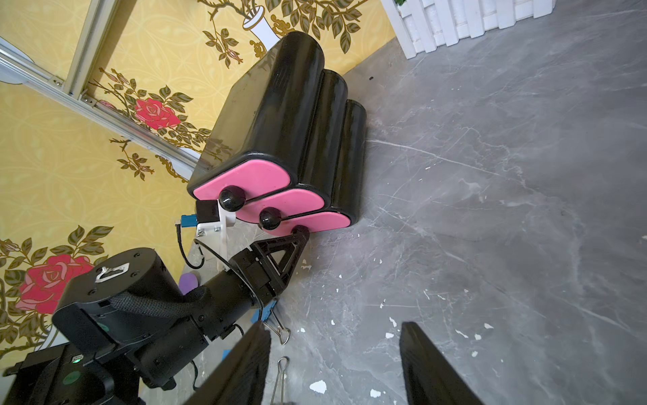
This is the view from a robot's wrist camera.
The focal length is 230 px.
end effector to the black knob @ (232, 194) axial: 19 centimetres.
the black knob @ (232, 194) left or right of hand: Left.
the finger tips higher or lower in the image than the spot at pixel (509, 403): Higher.
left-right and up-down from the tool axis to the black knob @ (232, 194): 12 centimetres to the left, 3 centimetres down.
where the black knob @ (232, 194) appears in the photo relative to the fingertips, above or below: Above.
